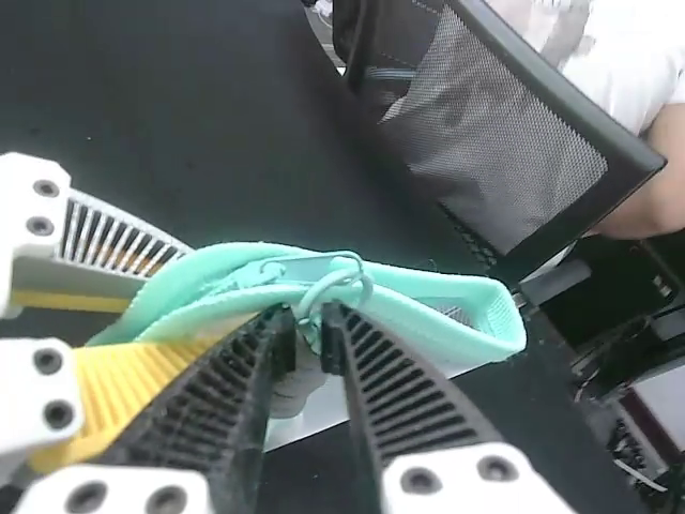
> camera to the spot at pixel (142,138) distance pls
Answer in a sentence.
It's roughly 42.6 cm from the lens.
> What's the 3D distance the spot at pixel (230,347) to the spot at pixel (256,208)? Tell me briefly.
Roughly 33.7 cm.
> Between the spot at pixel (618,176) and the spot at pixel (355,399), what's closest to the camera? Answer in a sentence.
I'd say the spot at pixel (355,399).
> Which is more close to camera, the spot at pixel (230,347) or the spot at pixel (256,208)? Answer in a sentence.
The nearer one is the spot at pixel (230,347).
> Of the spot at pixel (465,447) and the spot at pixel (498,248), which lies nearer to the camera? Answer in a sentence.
The spot at pixel (465,447) is nearer.
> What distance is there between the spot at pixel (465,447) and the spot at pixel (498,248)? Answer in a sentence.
I'd say 64.3 cm.
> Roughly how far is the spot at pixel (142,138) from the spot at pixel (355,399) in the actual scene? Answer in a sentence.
I get 39.3 cm.
